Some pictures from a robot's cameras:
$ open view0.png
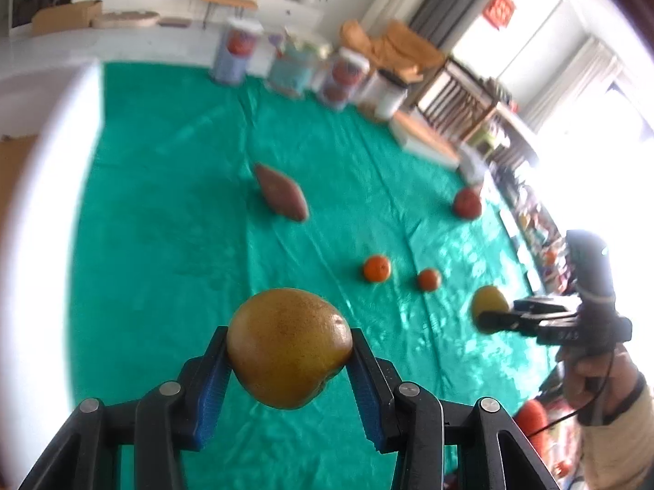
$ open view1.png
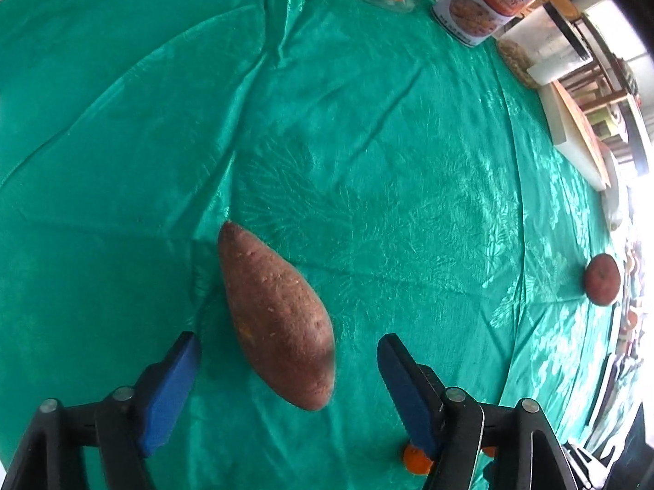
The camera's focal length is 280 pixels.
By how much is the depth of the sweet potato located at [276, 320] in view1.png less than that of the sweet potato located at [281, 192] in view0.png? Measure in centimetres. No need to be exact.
19 centimetres.

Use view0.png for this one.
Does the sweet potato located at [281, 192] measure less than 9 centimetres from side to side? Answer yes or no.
Yes.

